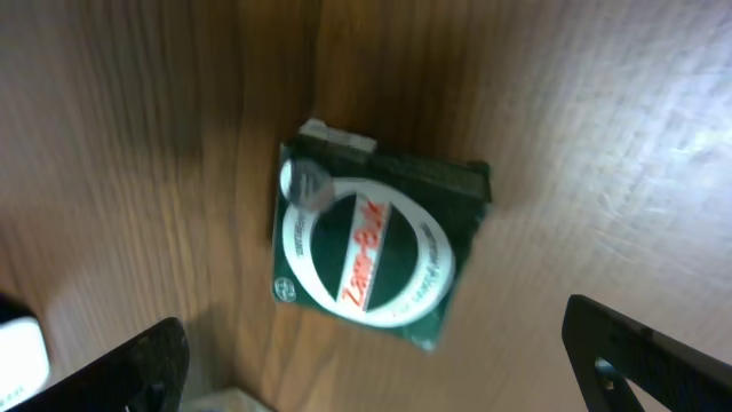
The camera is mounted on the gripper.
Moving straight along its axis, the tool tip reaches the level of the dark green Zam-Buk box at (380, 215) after 1 in.
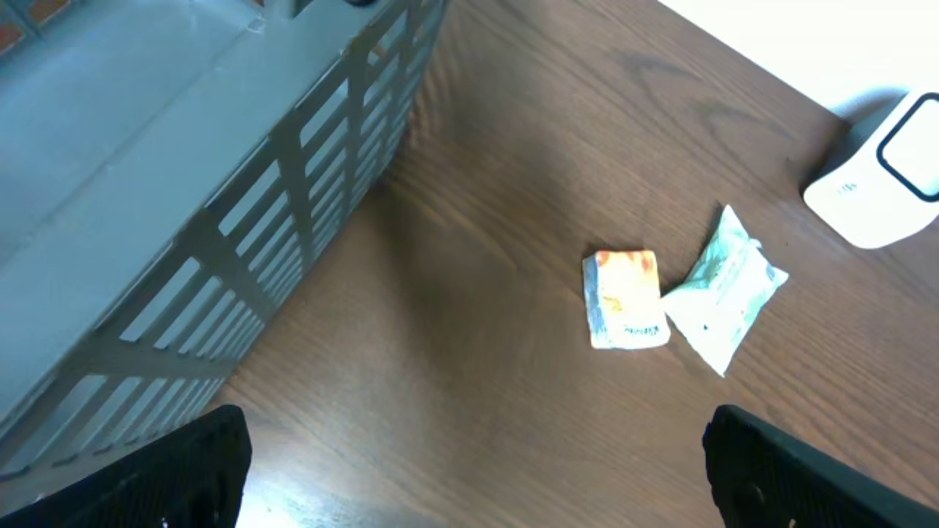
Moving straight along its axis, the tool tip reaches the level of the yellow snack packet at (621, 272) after 10 in.
